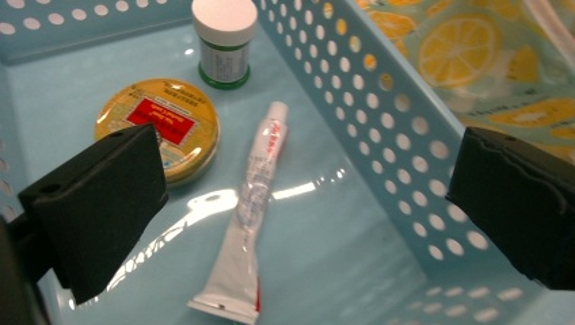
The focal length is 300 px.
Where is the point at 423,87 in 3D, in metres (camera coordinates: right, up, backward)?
(0.065, 0.036, -0.140)

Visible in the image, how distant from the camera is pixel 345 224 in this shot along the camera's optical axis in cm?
18.7

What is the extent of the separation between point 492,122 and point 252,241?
183 mm

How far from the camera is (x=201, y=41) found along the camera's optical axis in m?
0.19

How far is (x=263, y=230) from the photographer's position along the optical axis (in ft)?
0.58

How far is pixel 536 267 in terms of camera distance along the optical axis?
0.06 m

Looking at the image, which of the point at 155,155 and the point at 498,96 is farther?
the point at 498,96

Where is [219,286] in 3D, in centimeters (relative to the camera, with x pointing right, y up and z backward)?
(-3.5, -6.3, -14.9)

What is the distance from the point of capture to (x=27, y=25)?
199 mm

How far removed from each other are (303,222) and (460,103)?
14.4 centimetres

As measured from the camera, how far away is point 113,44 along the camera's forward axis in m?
0.23

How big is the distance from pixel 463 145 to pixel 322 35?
13.6 cm

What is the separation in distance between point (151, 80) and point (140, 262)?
0.359 ft

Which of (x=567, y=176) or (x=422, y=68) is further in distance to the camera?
(x=422, y=68)

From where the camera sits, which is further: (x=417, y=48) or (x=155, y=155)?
(x=417, y=48)

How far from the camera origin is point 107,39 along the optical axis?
0.23 meters

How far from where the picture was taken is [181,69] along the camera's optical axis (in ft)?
0.74

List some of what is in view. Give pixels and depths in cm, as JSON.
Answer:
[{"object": "little jar", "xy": [224, 41], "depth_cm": 17.9}, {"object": "round yellow tin", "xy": [170, 115], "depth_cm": 17.7}, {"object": "thin white tube", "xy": [251, 203], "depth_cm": 16.5}]
